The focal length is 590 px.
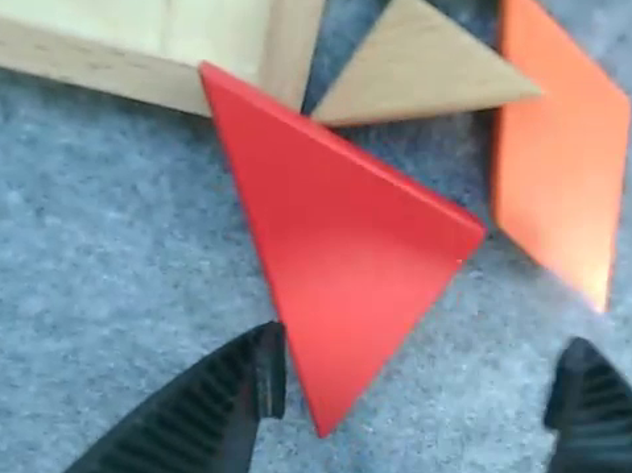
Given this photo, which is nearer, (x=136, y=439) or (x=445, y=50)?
(x=136, y=439)

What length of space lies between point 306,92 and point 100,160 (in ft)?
0.161

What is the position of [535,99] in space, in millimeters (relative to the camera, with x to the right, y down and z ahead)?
(43, -27, 115)

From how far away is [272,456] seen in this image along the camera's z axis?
0.162 m

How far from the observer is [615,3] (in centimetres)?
11.7

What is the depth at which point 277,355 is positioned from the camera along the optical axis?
0.117 metres

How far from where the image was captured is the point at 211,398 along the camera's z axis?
0.099 meters

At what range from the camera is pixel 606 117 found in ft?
0.385

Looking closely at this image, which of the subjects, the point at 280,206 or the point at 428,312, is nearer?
the point at 280,206

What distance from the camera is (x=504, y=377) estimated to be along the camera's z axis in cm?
14.8

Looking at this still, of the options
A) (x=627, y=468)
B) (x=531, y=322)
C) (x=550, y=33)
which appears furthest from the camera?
(x=531, y=322)

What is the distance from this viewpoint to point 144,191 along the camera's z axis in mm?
137

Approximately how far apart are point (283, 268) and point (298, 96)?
0.117 feet

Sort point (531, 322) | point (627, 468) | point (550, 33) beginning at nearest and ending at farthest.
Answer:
point (627, 468) → point (550, 33) → point (531, 322)

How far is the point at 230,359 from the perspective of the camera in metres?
0.108

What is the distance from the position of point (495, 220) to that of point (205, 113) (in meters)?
0.065

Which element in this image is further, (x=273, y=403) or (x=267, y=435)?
(x=267, y=435)

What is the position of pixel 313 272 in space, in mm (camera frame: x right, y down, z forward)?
(-1, 7, 122)

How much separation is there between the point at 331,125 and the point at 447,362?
0.067 metres

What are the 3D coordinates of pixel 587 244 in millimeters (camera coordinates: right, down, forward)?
(58, 2, 125)

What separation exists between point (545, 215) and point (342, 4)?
0.060 meters

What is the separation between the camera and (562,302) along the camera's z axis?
0.460ft
